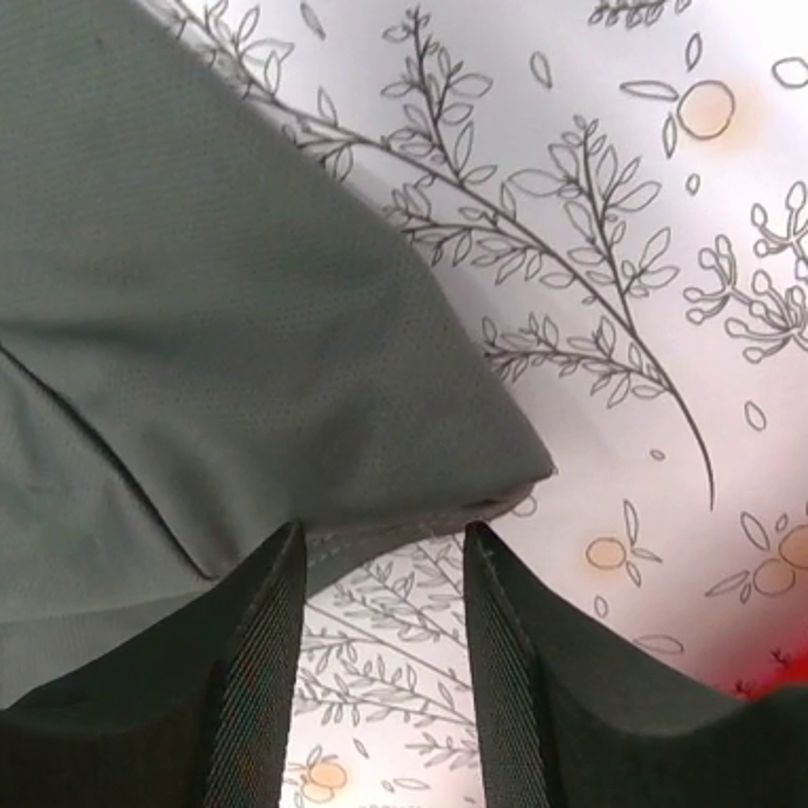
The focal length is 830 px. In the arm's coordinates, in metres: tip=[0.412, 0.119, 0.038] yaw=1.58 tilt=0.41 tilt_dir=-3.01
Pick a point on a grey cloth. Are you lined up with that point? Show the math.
Grey cloth: pixel (58, 333)
Where the gripper would land: (386, 499)
Gap right in the image ≈ -0.062 m
Gap up in the image ≈ 0.031 m
Image right, in the arm's axes = (cos(yaw), sin(yaw)) = (cos(1.58), sin(1.58)) = (-0.009, 1.000)
Image up, in the arm's axes = (-sin(yaw), cos(yaw)) = (-1.000, -0.009)
Move = gap right × image right + gap up × image up = -0.062 × (-0.009, 1.000) + 0.031 × (-1.000, -0.009) = (-0.030, -0.062) m
Target = tip + move = (0.412, 0.119) + (-0.030, -0.062) = (0.382, 0.057) m
Distance to move = √((-0.030)² + (-0.062)²) = 0.069 m
Lined up (within 0.02 m)? 0.069 ≥ 0.02, so no
